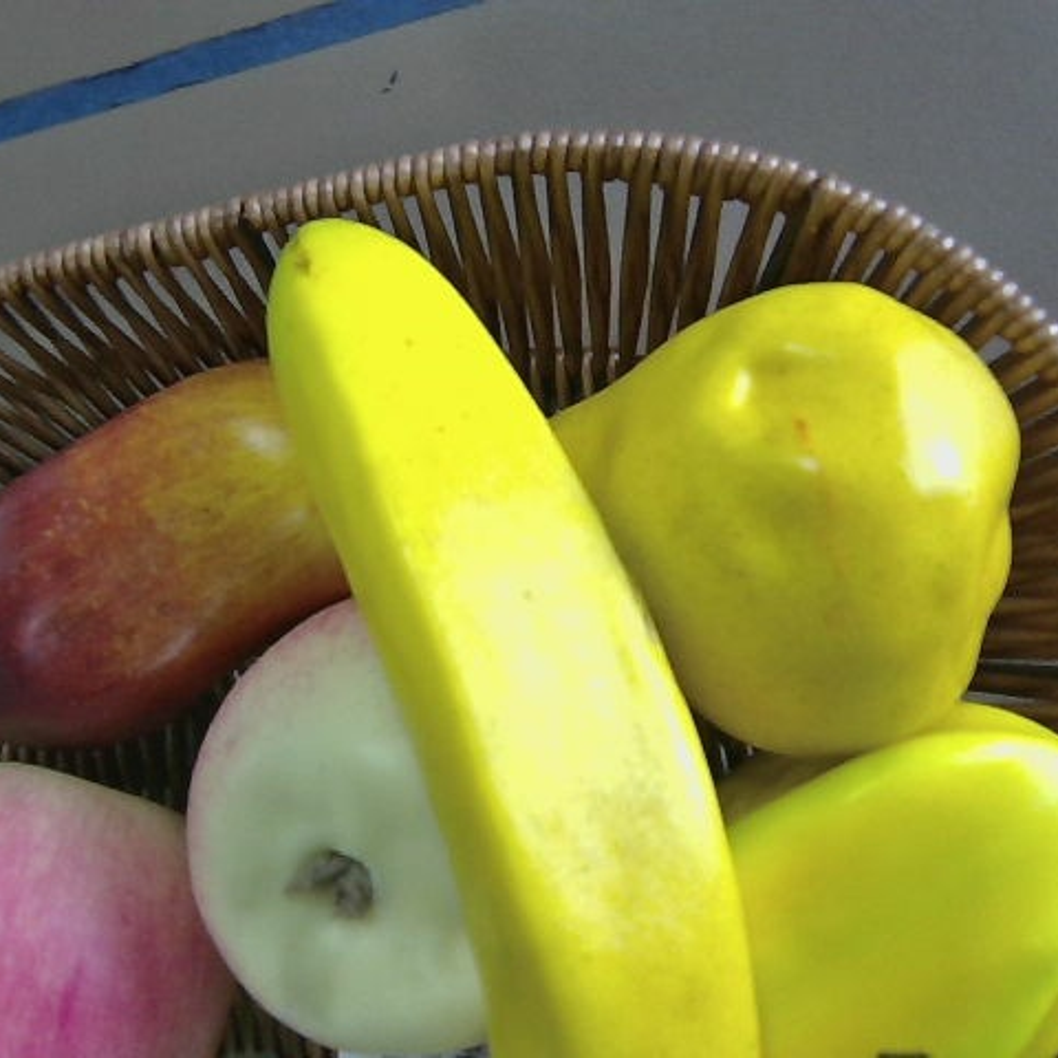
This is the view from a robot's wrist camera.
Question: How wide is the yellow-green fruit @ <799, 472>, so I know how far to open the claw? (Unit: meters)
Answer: The yellow-green fruit @ <799, 472>: about 0.061 m.

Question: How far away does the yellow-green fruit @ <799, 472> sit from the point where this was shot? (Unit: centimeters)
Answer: It's about 13.9 cm away.

